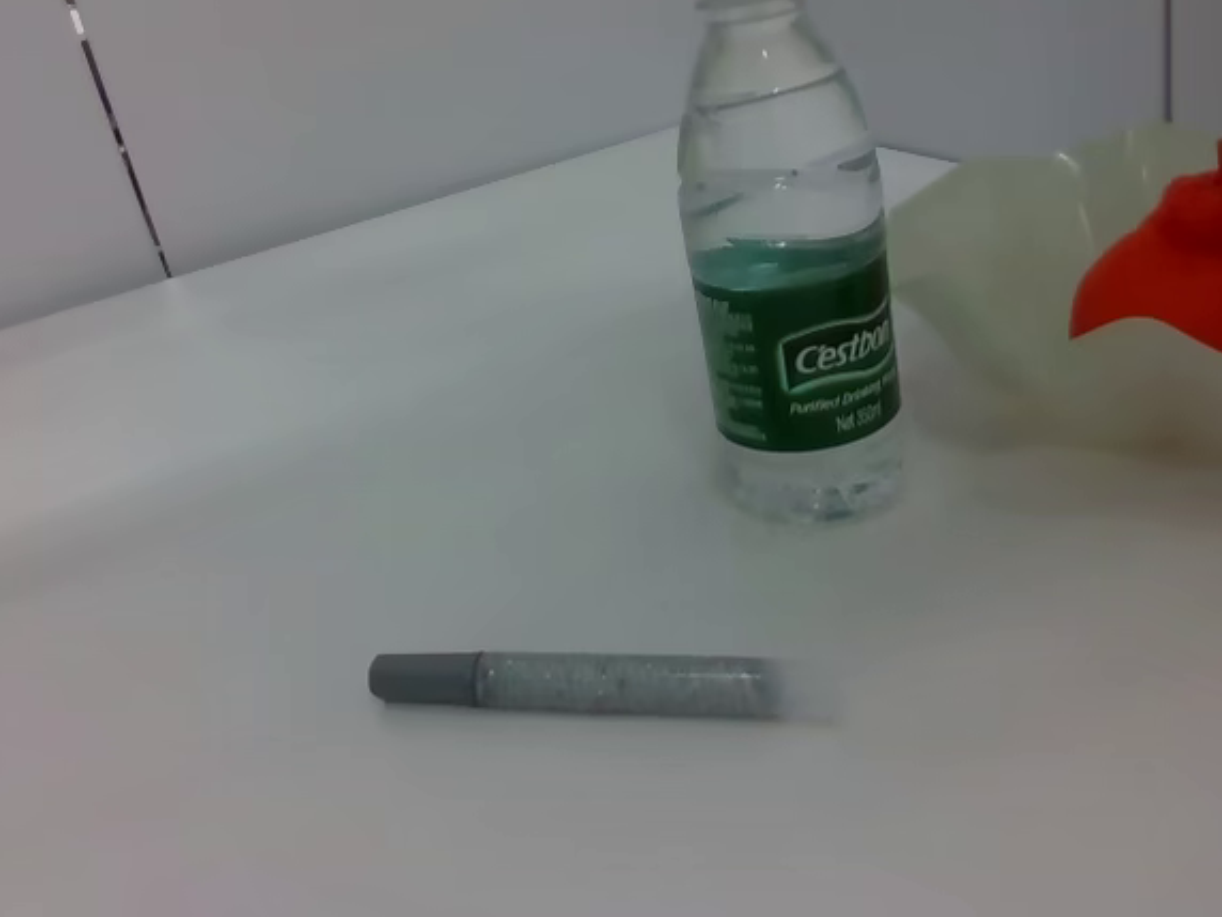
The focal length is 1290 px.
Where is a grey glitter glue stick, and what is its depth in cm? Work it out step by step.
Position in the image: (562, 682)
Edge pixels: (370, 675), (814, 690)
Size in pixels = sqrt((814 - 370)^2 + (690 - 675)^2) = 444 px
True size ≈ 12.8 cm
Distance from the camera = focal length * true size / size in pixels = 1290 * 12.8 / 444 = 37.2 cm
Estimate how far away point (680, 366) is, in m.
0.556
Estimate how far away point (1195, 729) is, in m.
0.307
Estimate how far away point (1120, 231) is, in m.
0.524
